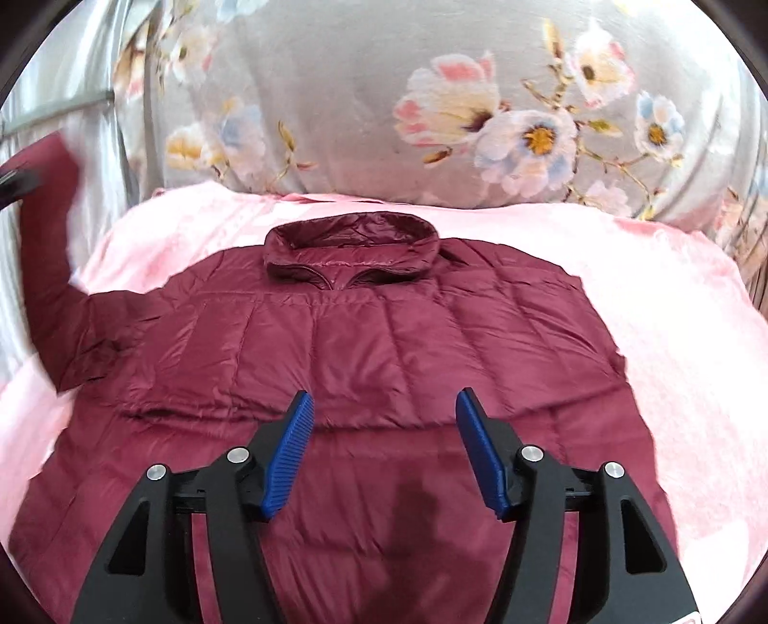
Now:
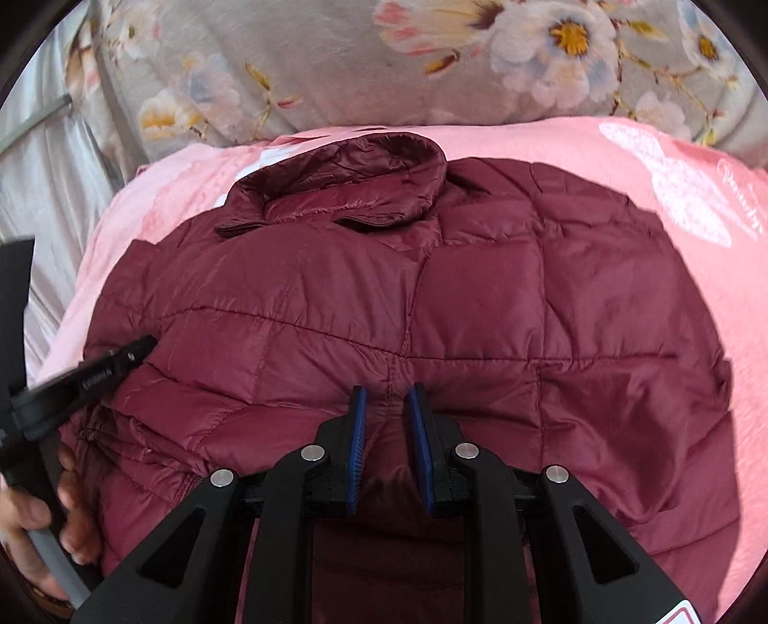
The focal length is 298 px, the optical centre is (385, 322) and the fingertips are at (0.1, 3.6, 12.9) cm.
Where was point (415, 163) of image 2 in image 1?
[415, 238]
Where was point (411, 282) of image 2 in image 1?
[421, 314]
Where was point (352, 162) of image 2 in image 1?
[366, 231]
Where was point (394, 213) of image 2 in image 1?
[411, 268]
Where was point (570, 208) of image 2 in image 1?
[518, 274]
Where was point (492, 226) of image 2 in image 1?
[471, 284]
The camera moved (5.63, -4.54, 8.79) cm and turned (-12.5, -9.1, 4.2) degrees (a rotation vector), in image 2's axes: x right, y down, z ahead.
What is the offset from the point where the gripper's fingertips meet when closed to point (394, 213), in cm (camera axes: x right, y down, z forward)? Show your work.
In image 1: (411, 268)
Lens distortion: small
Corrected for the turn = (411, 268) rotated by (12.5, 9.1, -4.2) degrees = (456, 190)
Shift in x = 456 − 394 = 62 px
Pixels from centre = 456 − 385 = 71 px
Depth = (focal length × move right − pixels from centre × move ahead) ÷ shift = (298 × 5.63 − 71 × 8.79) ÷ 62 = (1677.74 − 624.09) ÷ 62 = 1053.65 ÷ 62 = 17.0 cm
Right of the camera ≈ 0.5 cm
Down from the camera ≈ -6.6 cm
From the fingertips = (right, down, depth) − fingertips = (0.5, -6.6, 17.0) − (0.1, 3.6, 12.9) = (0.4, -10.2, 4.1) cm
If I closed now, would that point be between the fingertips? no
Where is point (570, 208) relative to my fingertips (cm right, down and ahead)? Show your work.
In image 1: (518, 274)
Lens distortion: too large to triangulate
Estimated depth ≈ 14.8 cm
Right of the camera ≈ 11.3 cm
Down from the camera ≈ -7.0 cm
From the fingertips = (right, down, depth) − fingertips = (11.3, -7.0, 14.8) − (0.1, 3.6, 12.9) = (11.2, -10.6, 1.9) cm
If I closed now, would that point be between the fingertips? no
